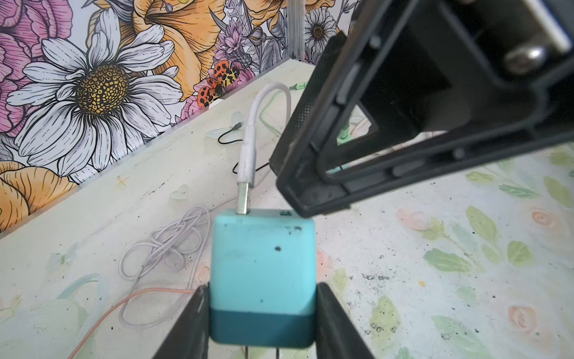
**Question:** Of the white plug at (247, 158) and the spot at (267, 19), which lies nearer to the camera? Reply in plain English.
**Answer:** The white plug at (247, 158) is closest.

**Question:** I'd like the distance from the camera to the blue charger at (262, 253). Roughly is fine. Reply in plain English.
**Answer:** 9cm.

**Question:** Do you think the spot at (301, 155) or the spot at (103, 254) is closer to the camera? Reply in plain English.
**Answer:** the spot at (301, 155)

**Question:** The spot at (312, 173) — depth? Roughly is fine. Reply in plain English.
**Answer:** Roughly 8cm.

